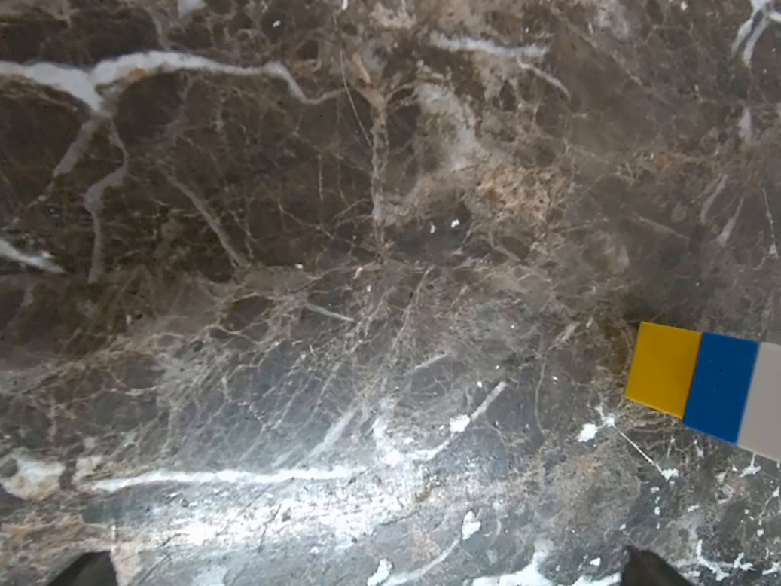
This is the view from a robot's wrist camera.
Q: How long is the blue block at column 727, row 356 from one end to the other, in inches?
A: 1.2 inches
